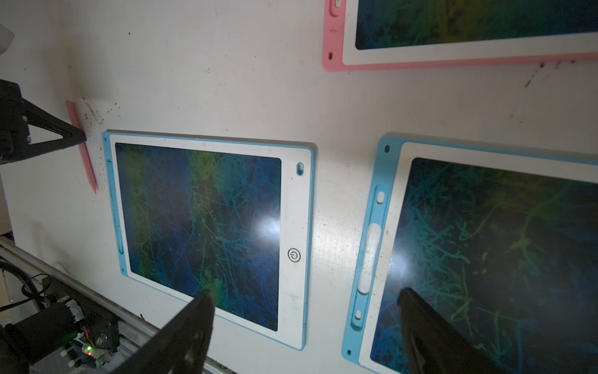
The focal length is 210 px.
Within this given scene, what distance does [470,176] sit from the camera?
13.7 cm

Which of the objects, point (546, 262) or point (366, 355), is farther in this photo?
point (366, 355)

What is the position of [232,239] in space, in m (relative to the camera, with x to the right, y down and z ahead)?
(-0.072, 0.054, 0.219)

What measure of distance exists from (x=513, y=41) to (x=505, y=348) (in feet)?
0.615

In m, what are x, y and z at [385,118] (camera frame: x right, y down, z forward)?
(0.061, -0.045, 0.153)

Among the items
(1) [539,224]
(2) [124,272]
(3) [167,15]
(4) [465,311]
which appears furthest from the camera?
(2) [124,272]

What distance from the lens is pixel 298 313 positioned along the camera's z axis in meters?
0.205

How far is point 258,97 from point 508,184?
190mm

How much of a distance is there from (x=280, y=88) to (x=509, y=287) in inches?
8.37

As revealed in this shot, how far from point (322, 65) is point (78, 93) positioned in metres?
0.332

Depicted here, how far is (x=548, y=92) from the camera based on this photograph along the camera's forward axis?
0.121 m

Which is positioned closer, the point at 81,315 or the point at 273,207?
the point at 273,207

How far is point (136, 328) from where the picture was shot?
0.324 m

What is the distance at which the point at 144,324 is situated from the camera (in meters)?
0.315

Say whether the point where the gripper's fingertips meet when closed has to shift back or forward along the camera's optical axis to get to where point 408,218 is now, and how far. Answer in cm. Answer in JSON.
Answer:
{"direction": "forward", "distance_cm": 6.0}

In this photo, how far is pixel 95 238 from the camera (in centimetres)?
32.4

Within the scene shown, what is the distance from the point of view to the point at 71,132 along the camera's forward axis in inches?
10.52

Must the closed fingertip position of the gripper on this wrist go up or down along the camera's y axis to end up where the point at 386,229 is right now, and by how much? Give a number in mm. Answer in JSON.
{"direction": "up", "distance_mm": 19}

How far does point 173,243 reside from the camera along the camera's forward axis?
255 millimetres

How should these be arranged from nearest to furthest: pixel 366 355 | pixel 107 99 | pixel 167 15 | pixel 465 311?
pixel 465 311, pixel 366 355, pixel 167 15, pixel 107 99

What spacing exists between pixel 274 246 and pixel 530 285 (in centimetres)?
18.7

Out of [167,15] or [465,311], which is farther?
[167,15]

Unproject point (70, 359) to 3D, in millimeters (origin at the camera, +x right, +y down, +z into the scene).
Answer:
(-445, 313, 403)

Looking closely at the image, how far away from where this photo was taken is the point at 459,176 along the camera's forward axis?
0.458 feet

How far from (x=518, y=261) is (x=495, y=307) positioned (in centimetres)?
3.5

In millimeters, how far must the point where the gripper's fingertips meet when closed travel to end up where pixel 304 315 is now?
127

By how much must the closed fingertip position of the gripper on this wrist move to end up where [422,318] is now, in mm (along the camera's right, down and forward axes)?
(47, -1, -12)
